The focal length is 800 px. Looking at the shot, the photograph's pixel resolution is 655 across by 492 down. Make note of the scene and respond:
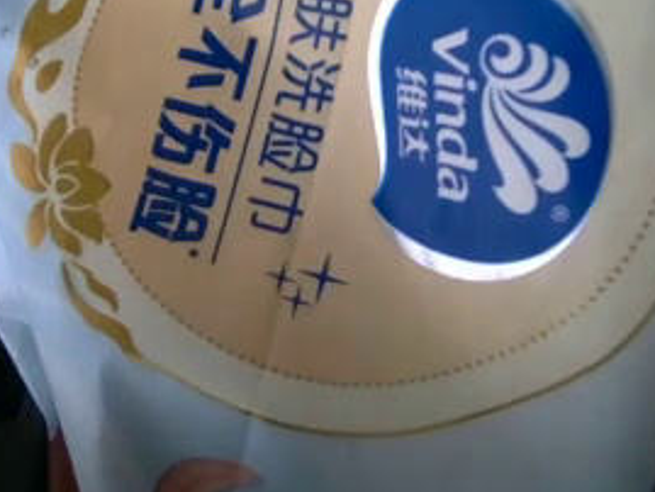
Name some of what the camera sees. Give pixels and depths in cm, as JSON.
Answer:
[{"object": "pack", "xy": [361, 144], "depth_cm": 6.9}]

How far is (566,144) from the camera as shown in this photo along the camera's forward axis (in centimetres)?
7.0

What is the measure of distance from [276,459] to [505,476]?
0.068 ft

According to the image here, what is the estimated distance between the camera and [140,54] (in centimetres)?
6.9

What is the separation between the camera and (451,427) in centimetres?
7.3

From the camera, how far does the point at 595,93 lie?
0.227ft

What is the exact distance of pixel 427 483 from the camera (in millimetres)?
74

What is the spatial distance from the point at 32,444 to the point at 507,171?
5.2 centimetres

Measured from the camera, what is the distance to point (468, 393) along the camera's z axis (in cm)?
7.3

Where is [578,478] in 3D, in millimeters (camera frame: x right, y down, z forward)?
(22, 21, 76)

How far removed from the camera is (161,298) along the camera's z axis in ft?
0.232

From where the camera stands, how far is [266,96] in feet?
0.226

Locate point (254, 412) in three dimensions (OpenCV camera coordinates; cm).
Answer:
(-0.7, 1.5, 7.2)

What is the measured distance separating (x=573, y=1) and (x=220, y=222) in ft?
0.115
